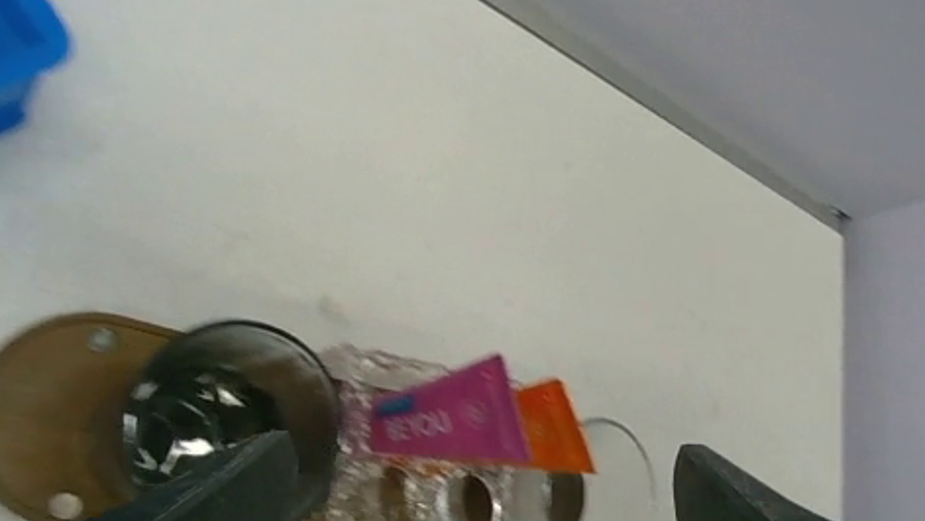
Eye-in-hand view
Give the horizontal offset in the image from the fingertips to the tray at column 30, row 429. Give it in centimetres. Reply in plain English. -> Centering the tool tip on the tray at column 30, row 429 calls for a sideways translation of 20.3cm left.
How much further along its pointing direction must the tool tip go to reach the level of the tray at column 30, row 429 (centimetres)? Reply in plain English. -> The fingertips would draw level with the tray at column 30, row 429 after a forward move of 10.5cm.
